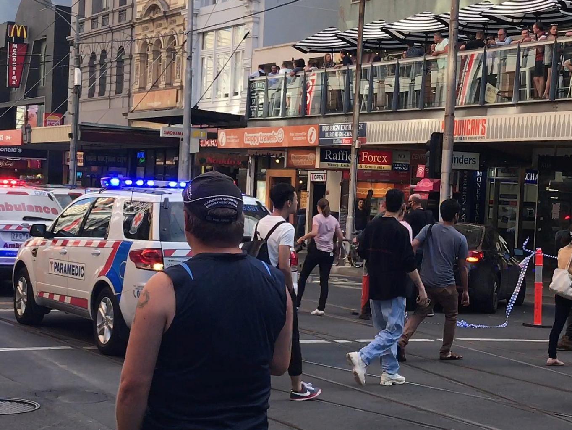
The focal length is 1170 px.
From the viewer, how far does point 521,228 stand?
30.5m

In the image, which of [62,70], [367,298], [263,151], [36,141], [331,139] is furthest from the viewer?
[62,70]

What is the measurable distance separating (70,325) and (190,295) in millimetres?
11575

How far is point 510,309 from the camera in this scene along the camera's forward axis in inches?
779

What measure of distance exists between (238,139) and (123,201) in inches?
967

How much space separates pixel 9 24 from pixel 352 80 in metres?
44.2

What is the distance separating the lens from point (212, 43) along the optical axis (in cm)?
4492

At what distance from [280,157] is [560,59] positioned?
530 inches

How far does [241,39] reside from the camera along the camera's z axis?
42.5 metres

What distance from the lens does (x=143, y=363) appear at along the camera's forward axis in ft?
12.0

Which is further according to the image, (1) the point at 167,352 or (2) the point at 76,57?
(2) the point at 76,57

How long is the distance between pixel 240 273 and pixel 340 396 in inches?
265

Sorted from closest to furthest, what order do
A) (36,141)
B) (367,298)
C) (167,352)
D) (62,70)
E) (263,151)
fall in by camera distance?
(167,352), (367,298), (263,151), (36,141), (62,70)

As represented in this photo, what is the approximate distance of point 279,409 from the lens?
950 cm

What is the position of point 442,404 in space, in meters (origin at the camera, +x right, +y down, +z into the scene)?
(1.35, 1.62, 10.12)

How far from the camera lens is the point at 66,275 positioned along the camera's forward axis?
13.4 metres

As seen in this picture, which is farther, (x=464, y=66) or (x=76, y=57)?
(x=76, y=57)

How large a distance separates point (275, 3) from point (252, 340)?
127 ft

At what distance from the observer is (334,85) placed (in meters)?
34.4

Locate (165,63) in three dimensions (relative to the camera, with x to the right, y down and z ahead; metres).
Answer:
(-5.05, -6.33, 48.62)

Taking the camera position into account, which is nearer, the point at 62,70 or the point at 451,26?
the point at 451,26

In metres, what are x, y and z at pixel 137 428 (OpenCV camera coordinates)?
(-0.47, 0.67, 3.67)

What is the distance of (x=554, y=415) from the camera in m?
9.87
